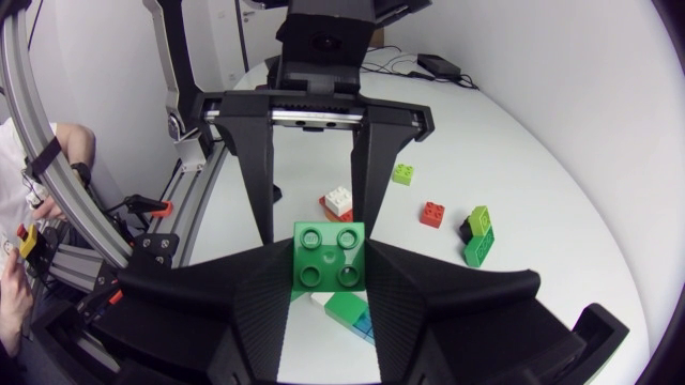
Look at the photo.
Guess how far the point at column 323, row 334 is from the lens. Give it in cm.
24 cm.
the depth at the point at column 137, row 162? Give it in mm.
1171 mm.
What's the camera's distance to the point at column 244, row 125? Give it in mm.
123 mm.
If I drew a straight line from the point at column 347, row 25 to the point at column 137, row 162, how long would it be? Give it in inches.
65 in.
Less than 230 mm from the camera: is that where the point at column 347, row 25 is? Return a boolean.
True
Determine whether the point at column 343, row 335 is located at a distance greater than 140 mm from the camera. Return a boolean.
True
